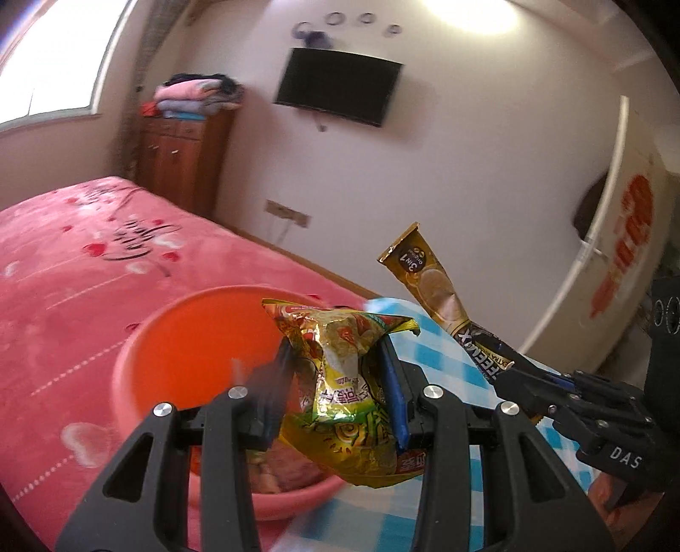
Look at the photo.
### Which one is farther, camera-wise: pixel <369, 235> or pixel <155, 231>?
pixel <369, 235>

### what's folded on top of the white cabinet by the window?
The cabinet by the window is reddish-brown, not white, and it has a pile of folded fabric on top.

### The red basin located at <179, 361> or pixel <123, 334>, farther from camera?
pixel <123, 334>

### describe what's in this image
A black gripper holds a shiny yellow snack packet near a red-orange basin in a bedroom, while another gripper at the right holds a slim gold and dark sachet.

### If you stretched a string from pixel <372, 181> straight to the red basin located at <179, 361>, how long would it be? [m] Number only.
1.45

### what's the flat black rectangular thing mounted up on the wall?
It's a wall-mounted TV with its screen off.

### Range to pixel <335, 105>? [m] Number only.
1.26

